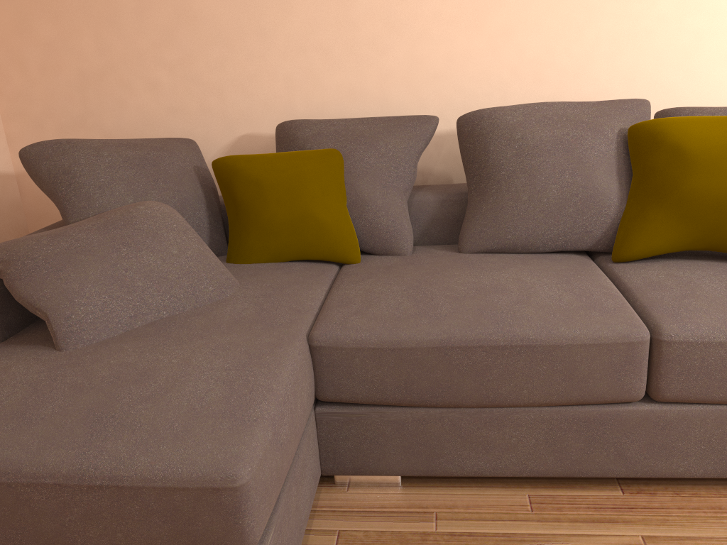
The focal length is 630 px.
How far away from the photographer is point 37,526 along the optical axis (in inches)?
54.5

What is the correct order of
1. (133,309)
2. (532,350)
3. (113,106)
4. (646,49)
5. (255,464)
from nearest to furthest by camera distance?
(255,464), (532,350), (133,309), (646,49), (113,106)

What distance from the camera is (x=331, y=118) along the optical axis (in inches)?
122

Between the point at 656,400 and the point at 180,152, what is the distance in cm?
211

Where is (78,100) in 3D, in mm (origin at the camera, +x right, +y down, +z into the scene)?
(-1455, -879, 3213)

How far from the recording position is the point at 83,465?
1.34 metres

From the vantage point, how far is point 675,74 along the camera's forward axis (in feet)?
9.43

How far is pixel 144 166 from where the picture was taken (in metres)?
2.57

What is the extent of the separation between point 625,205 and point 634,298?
1.67 feet

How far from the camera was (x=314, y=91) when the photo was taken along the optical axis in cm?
307

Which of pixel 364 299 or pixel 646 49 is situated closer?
pixel 364 299

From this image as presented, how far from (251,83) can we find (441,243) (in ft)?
4.08

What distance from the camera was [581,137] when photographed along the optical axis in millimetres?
2410

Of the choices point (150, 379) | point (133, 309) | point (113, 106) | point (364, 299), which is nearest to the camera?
point (150, 379)

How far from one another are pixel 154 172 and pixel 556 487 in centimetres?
192

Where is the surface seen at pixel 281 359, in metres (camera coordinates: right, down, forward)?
(-0.23, 0.24, 1.74)

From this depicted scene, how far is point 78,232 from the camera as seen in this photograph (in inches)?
81.1

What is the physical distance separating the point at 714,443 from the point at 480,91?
1.84 m

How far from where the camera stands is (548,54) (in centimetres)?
290

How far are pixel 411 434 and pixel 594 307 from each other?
0.68m

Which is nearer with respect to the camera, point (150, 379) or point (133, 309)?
point (150, 379)

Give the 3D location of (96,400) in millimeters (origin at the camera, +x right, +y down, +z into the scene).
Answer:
(-651, 312, 1533)

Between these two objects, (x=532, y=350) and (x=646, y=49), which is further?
(x=646, y=49)
